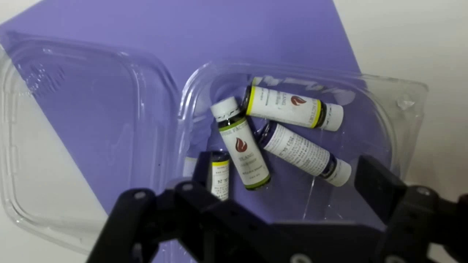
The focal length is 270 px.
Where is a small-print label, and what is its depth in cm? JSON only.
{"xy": [303, 151], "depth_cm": 21.5}
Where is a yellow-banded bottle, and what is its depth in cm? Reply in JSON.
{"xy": [282, 106], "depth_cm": 20.8}
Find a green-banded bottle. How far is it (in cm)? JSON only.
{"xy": [244, 153], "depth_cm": 21.8}
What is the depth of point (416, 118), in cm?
23.4
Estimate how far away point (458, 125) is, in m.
0.235
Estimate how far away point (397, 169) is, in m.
0.244
